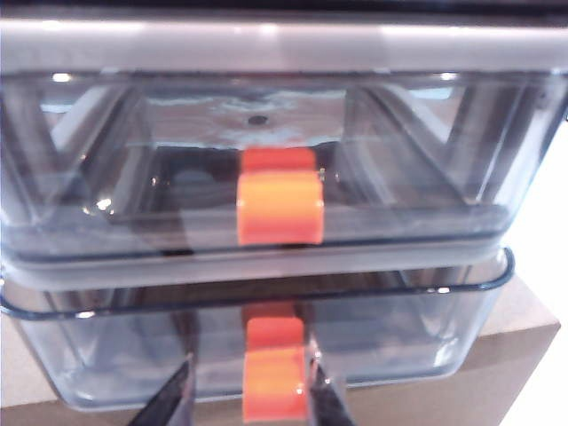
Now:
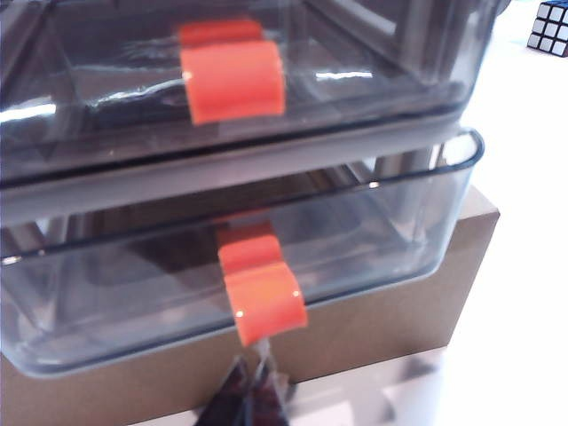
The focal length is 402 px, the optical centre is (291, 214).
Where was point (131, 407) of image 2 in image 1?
out of view
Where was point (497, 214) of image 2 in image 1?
[557, 325]
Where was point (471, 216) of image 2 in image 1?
[530, 327]
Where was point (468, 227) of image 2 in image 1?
[527, 337]
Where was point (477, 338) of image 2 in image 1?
out of view
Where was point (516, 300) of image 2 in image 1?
[553, 394]
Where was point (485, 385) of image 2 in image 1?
out of view
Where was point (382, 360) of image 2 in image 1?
out of view
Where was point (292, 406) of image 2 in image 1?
out of view
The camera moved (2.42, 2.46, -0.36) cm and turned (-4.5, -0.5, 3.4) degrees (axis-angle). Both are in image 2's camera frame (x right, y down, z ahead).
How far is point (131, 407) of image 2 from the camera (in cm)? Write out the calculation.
Match in image 1: out of view, so can't triangulate
Estimated depth ≈ 18.8 cm
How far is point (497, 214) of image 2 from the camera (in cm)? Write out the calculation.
Match in image 1: (557, 325)
Lens distortion: small
Corrected for the turn = (557, 325) rotated by (4.5, 0.5, -3.4) degrees = (563, 276)
Shift in x = 563 - 497 = 66 px
Pixels from centre = 563 - 291 = 272 px
Depth = (focal length × move right - pixels from centre × move ahead) / shift = (402 × 2.42 - 272 × (-0.36)) / 66 = (972.84 - (-97.92)) / 66 = 1070.76 / 66 = 16.2 cm
